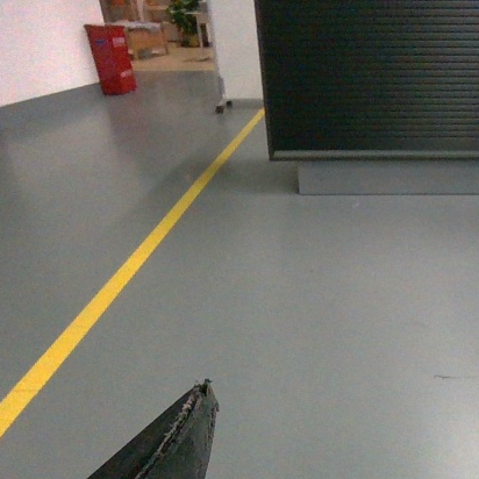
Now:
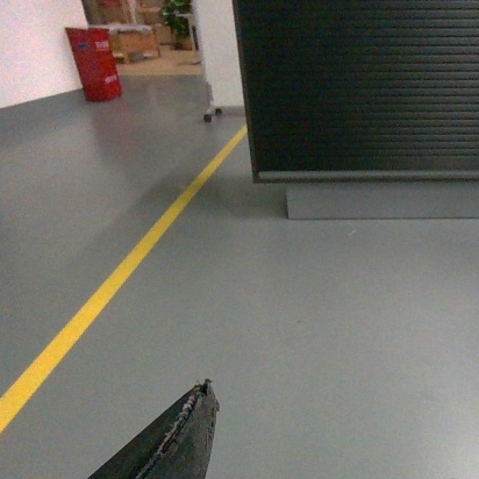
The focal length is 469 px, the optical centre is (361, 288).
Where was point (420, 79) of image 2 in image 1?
[417, 69]
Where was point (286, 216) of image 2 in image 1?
[297, 192]
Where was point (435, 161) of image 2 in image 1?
[430, 141]
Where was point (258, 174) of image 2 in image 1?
[273, 153]
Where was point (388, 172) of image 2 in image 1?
[389, 152]
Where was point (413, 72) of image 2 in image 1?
[411, 63]
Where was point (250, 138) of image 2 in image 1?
[267, 120]
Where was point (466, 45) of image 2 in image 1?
[457, 39]
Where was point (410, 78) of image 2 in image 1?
[409, 68]
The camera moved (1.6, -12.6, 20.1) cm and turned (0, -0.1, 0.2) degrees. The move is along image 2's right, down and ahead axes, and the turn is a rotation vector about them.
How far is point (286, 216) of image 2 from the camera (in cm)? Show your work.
Match in image 1: (297, 192)
Lens distortion: small
Without the rotation = (297, 192) rotated by (0, 0.1, -0.2) degrees = (297, 192)
Shift in y = 192 - 216 = -24 px
Pixels from centre = 192 - 288 = -96 px
Depth = (focal length × move down - pixels from centre × move ahead) / shift = (469 × (-12.6) - (-96) × 20.1) / (-24) = (-5909.4 - (-1929.6)) / (-24) = -3979.8 / (-24) = 165.8 cm
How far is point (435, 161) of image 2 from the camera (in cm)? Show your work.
Match in image 1: (430, 141)
Lens distortion: small
Without the rotation = (430, 141) rotated by (0, 0.1, -0.2) degrees = (430, 141)
Shift in y = 141 - 161 = -20 px
Pixels from centre = 141 - 288 = -147 px
Depth = (focal length × move down - pixels from centre × move ahead) / shift = (469 × (-12.6) - (-147) × 20.1) / (-20) = (-5909.4 - (-2954.7)) / (-20) = -2954.7 / (-20) = 147.7 cm
